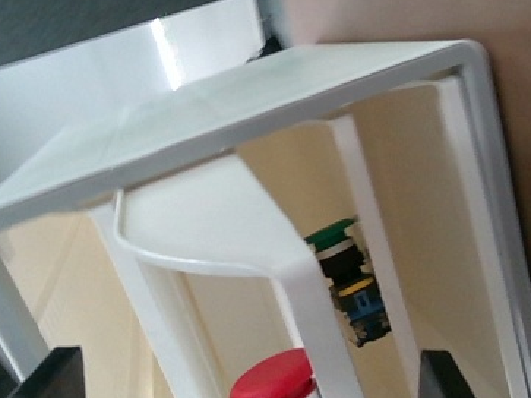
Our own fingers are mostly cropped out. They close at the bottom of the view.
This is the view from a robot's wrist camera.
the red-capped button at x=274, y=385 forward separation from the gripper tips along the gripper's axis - 2.1in
